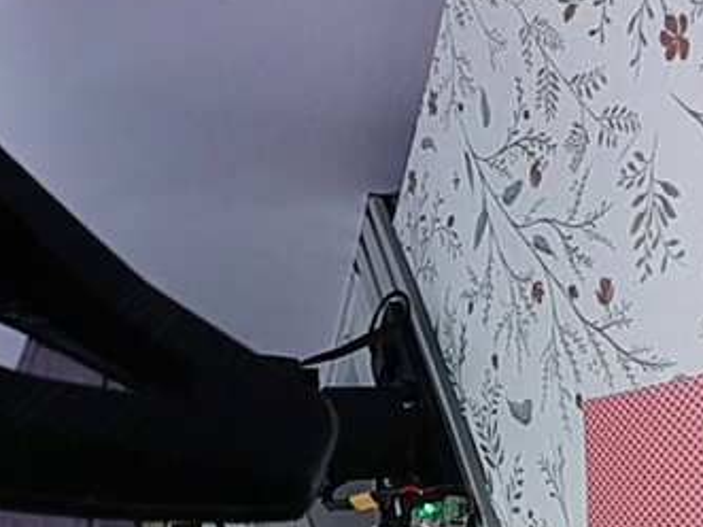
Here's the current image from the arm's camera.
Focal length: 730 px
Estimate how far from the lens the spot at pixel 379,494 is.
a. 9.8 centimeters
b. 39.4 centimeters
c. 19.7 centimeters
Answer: b. 39.4 centimeters
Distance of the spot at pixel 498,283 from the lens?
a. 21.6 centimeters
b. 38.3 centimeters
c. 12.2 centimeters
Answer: b. 38.3 centimeters
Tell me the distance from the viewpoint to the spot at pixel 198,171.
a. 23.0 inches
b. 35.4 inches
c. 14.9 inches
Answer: a. 23.0 inches
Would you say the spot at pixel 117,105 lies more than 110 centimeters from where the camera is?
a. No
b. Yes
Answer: a. No
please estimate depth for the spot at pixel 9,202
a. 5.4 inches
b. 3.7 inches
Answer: b. 3.7 inches
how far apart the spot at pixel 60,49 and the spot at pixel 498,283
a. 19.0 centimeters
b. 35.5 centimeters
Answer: b. 35.5 centimeters
